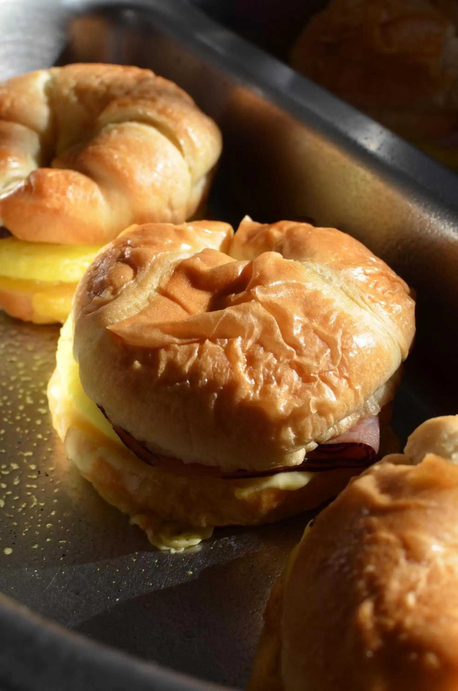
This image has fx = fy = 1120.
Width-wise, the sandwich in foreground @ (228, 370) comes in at 10.6 cm.
